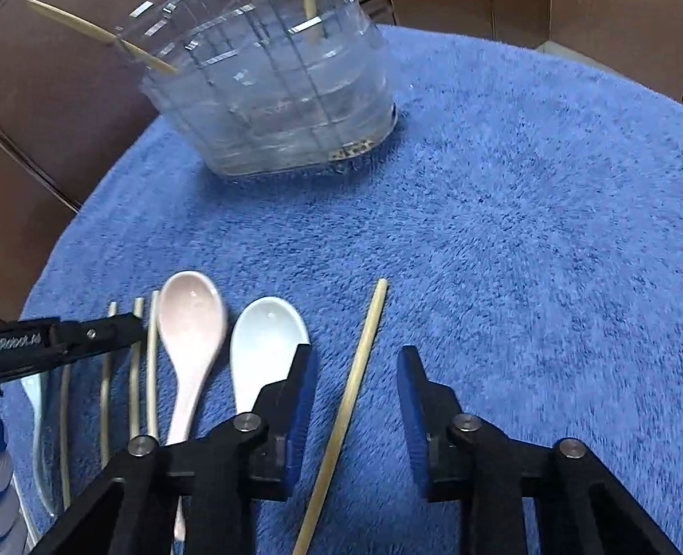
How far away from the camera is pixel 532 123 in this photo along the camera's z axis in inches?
7.03

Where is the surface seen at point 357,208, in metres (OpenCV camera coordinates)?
(0.008, -0.037, 0.187)

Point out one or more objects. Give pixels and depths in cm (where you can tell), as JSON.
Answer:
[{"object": "single chopstick", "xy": [357, 384], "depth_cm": 14.4}, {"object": "white spoon", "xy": [265, 338], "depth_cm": 16.3}, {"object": "clear utensil holder", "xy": [274, 92]}]

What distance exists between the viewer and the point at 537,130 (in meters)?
0.17

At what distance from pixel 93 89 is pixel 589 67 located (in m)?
0.50

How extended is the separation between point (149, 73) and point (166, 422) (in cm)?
19.2

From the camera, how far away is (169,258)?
0.717 feet

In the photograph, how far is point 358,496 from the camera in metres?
0.12

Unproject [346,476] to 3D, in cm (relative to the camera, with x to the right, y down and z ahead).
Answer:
(0.2, 8.3, 13.1)

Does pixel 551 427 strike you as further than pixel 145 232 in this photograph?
No

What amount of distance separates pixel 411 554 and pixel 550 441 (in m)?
0.07

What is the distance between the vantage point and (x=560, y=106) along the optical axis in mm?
178

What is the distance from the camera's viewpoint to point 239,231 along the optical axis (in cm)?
20.7

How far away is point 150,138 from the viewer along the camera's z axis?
31.2 cm

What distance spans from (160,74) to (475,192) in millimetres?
180

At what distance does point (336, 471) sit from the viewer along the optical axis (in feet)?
0.44

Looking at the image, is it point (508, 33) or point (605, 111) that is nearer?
point (605, 111)

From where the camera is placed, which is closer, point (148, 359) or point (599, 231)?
point (599, 231)
